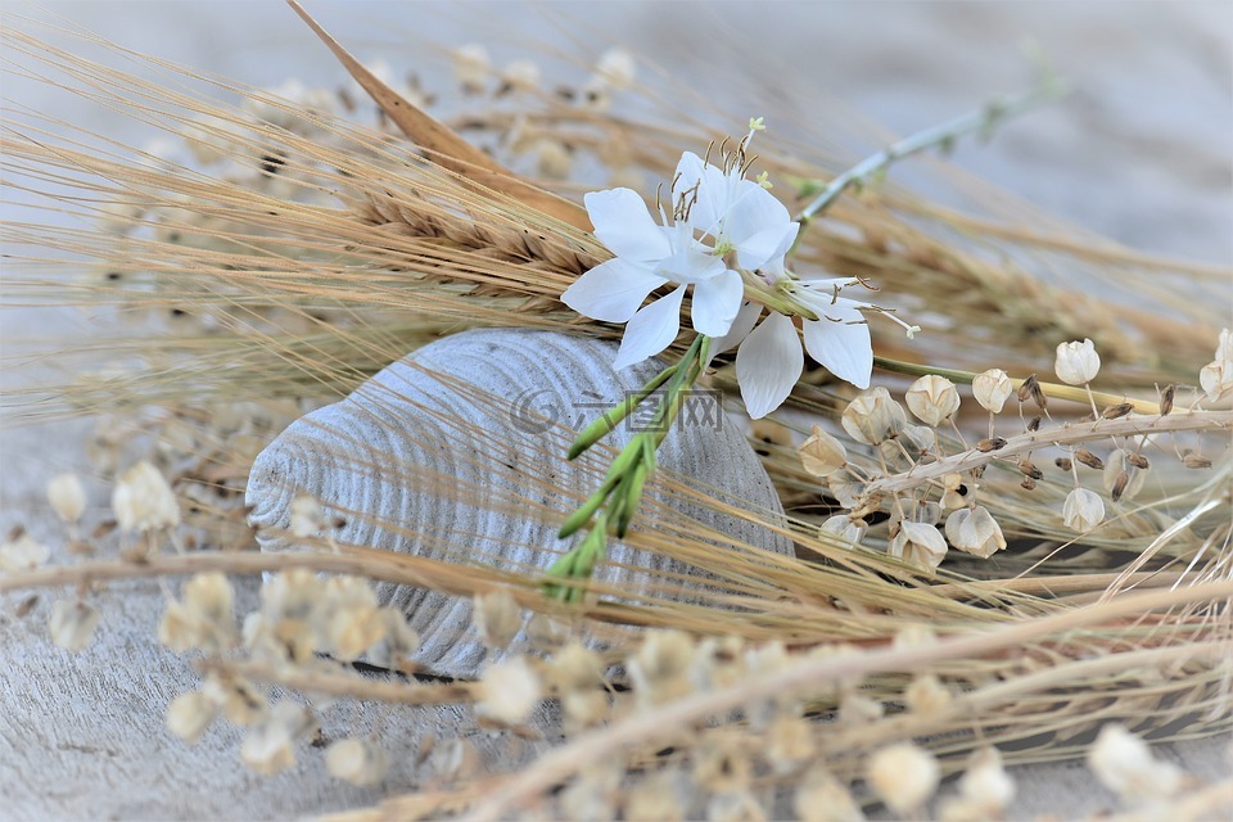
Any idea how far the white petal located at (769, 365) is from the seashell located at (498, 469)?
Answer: about 42mm
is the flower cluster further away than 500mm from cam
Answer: no
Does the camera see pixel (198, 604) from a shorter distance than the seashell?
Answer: yes
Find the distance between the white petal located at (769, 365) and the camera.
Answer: about 237mm
